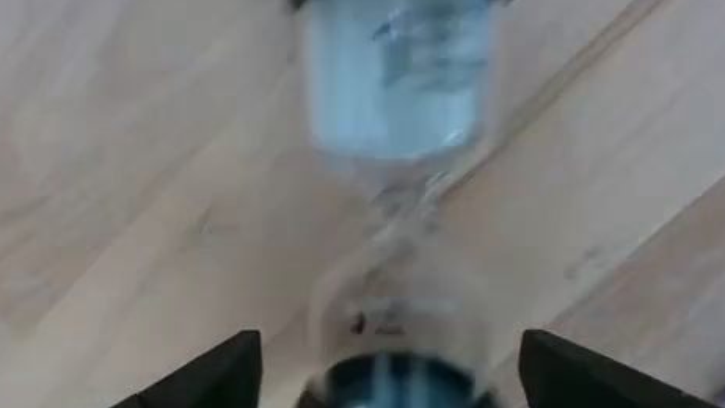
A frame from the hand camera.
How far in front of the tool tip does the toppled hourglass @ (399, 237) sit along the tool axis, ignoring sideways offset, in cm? Approx. 1.8 cm
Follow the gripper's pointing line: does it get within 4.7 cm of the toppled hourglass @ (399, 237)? Yes
